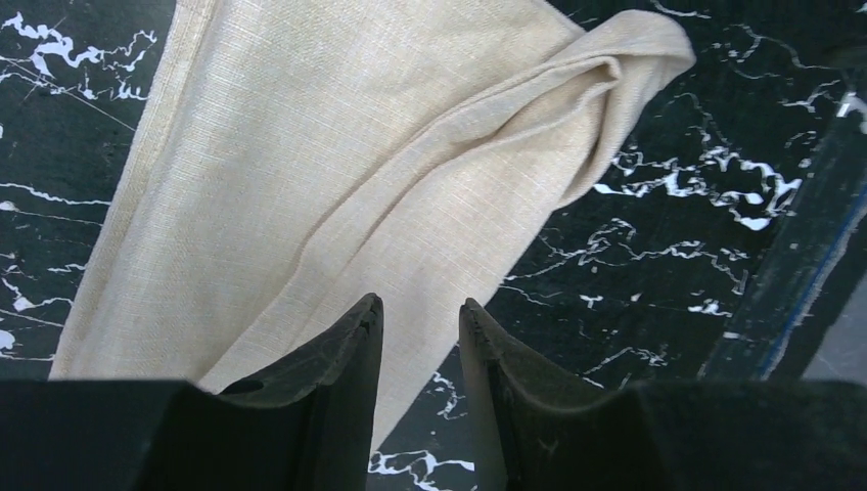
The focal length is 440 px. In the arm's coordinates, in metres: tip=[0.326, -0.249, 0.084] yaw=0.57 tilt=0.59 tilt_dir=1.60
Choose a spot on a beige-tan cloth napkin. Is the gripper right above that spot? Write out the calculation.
Beige-tan cloth napkin: at (371, 135)
Where the gripper would land: (378, 246)
Offset right in the image ≈ 0.000 m
Offset up in the image ≈ 0.048 m
Image right, in the arm's axes = (cos(yaw), sin(yaw)) = (cos(0.57), sin(0.57)) = (0.842, 0.540)
Image up, in the arm's axes = (-sin(yaw), cos(yaw)) = (-0.540, 0.842)
Move = offset right × image right + offset up × image up = 0.000 × (0.842, 0.540) + 0.048 × (-0.540, 0.842) = (-0.026, 0.040) m
Goal = tip + move = (0.326, -0.249) + (-0.026, 0.040) = (0.300, -0.209) m
Length of the move = √((-0.026)² + 0.040²) = 0.048 m
Lined up (within 0.02 m)? 0.048 ≥ 0.02, so no
